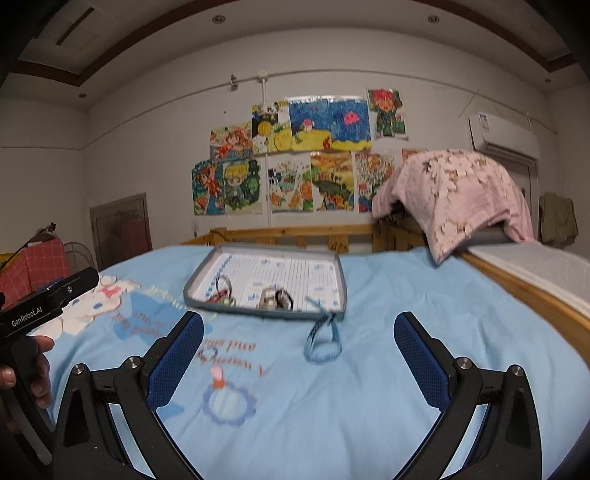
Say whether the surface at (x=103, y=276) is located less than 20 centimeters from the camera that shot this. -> No
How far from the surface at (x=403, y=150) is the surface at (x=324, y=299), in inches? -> 48.5 inches
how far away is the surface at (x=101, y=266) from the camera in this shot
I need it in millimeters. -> 1758 millimeters
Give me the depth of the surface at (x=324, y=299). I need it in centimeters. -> 50.6 centimeters
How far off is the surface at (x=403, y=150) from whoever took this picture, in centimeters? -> 125.4 centimeters
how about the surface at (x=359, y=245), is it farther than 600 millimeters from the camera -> Yes
